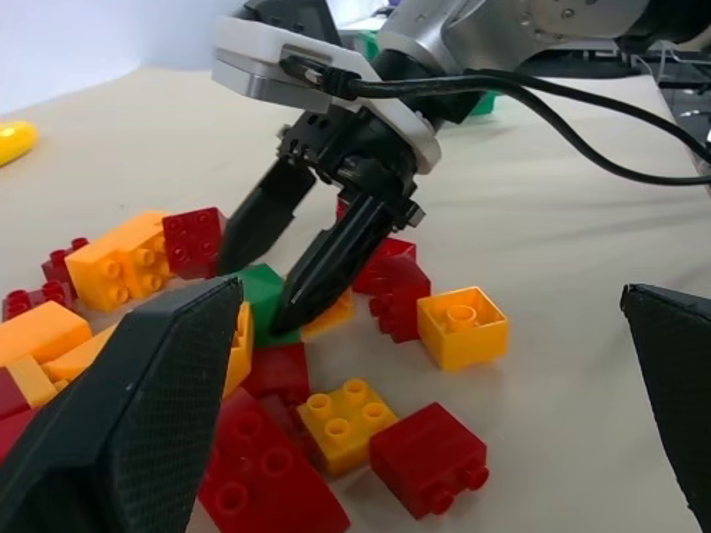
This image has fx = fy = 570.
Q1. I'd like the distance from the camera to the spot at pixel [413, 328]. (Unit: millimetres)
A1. 266 millimetres, roughly.

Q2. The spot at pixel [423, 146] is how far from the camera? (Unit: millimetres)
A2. I'd say 254 millimetres.

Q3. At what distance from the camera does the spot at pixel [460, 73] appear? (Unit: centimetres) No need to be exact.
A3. 26 centimetres, roughly.

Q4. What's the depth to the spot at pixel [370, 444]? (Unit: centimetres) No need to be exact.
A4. Roughly 20 centimetres.

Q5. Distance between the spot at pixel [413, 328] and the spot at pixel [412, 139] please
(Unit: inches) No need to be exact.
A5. ~3 inches

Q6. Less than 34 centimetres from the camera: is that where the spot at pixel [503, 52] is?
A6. Yep

